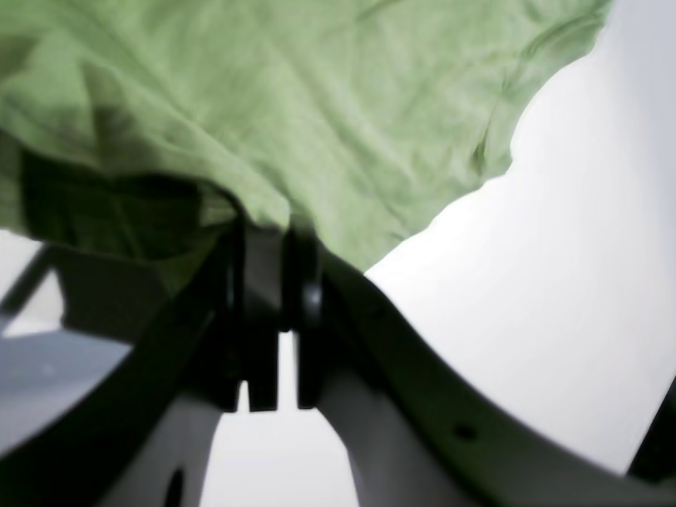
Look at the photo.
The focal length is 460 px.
Tell me the distance between the T-shirt @ 260,86 and the point at 345,190.
Answer: ~72 mm
How far back is the point at 386,265 relative to the point at 186,343, as seen by the camera?
Answer: ~213 mm
Compute the norm of the vector from the point at 466,366 to the point at 386,265.
Answer: ~119 mm
The T-shirt @ 260,86 is how far from the camera?
Answer: ~216 mm
Which is farther from the spot the photo was taken from, the point at 658,327 or the point at 591,224?
Answer: the point at 658,327
